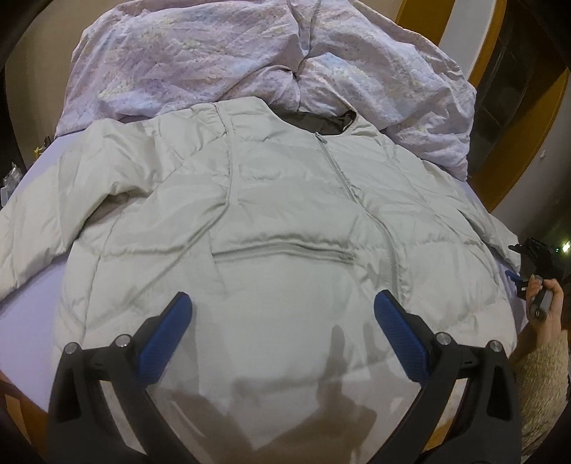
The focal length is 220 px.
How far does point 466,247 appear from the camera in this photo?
0.786 ft

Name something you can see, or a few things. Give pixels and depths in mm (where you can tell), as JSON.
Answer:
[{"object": "crumpled lilac duvet", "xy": [250, 54], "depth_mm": 315}, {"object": "pale grey puffer jacket", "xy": [286, 214], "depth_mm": 180}, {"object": "lilac bed sheet", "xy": [32, 314]}]

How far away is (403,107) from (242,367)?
55.3 centimetres

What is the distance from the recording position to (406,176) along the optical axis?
1.130 ft

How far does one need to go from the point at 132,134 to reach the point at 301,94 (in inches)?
13.25

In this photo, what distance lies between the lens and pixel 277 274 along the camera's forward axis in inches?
5.49

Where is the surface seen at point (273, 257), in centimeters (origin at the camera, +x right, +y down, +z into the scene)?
(-0.7, 1.6, 14.8)

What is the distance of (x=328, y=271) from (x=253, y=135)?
0.234 meters

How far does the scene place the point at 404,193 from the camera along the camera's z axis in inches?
11.18

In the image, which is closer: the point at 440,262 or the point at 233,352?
the point at 233,352

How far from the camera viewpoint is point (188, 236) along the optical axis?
0.154m

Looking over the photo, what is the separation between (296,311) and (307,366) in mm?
35

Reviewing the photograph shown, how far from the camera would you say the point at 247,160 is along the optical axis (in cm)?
25.6

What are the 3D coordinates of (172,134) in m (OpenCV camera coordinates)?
(-0.156, -0.138, 0.257)

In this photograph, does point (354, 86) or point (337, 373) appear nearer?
point (337, 373)

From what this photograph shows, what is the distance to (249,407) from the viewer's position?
0.086 m

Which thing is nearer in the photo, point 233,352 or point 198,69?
point 233,352

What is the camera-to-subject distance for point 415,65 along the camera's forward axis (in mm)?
329
